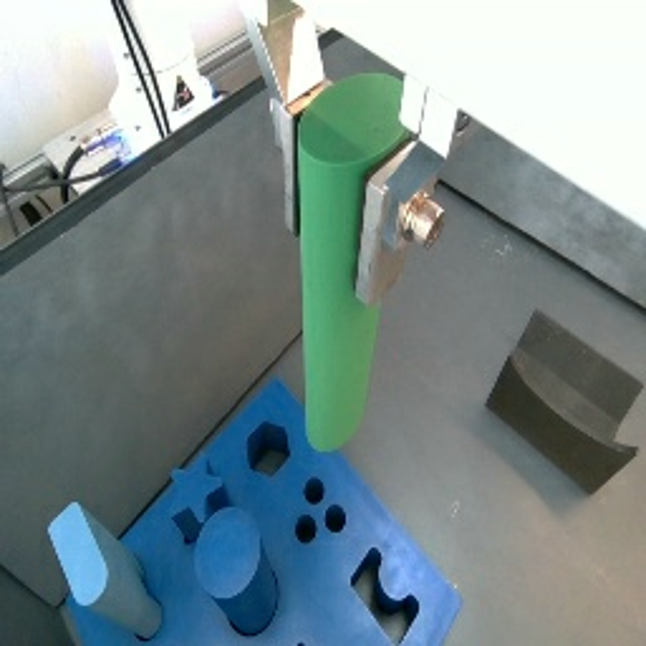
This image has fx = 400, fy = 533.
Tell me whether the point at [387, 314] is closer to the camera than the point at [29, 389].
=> No.
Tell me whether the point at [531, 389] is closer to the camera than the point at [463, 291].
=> Yes.
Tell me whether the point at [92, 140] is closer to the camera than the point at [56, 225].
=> No.
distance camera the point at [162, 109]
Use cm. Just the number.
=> 53.3
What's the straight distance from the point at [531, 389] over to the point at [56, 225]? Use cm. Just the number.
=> 48.5
